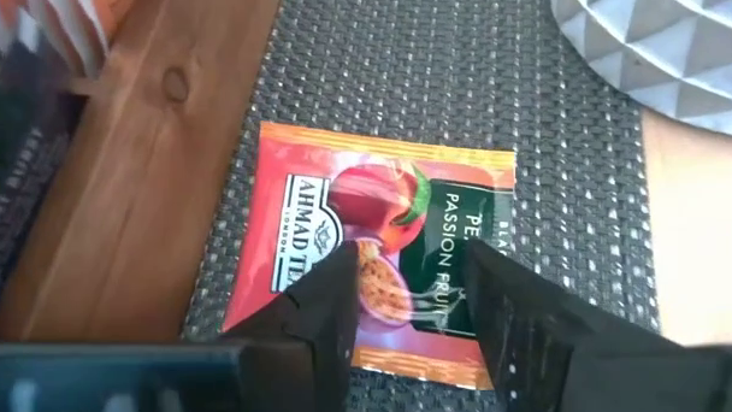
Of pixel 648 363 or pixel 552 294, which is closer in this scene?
pixel 648 363

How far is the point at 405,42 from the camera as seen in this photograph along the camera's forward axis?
135 mm

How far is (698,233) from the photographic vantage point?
10.8 centimetres

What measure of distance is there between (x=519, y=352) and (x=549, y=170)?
6.3cm

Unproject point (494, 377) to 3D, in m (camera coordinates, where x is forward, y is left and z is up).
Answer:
(0.086, -0.028, -0.038)

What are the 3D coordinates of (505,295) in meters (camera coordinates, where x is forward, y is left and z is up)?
(0.078, -0.028, -0.018)

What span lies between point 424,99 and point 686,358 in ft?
0.338

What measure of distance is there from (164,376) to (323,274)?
1.92 inches

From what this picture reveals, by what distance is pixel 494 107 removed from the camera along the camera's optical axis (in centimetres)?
12.4

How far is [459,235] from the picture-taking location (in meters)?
0.106

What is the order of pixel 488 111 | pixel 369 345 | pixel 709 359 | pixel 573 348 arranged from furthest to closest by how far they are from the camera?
pixel 488 111, pixel 369 345, pixel 573 348, pixel 709 359

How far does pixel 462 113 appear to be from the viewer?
0.125 metres

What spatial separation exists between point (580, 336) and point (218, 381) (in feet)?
0.165

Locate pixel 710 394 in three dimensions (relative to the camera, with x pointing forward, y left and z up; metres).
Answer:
(0.036, -0.032, -0.018)

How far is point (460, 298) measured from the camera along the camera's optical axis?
10.2 cm

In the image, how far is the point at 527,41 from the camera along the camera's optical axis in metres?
0.132

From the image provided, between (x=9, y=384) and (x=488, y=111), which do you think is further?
(x=488, y=111)

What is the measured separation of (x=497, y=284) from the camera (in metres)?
0.081

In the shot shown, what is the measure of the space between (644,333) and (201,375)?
0.063 metres

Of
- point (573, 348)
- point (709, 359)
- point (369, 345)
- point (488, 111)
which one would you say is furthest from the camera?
point (488, 111)

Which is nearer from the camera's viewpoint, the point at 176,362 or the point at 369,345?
the point at 176,362

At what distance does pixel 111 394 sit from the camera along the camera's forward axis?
3.8 centimetres
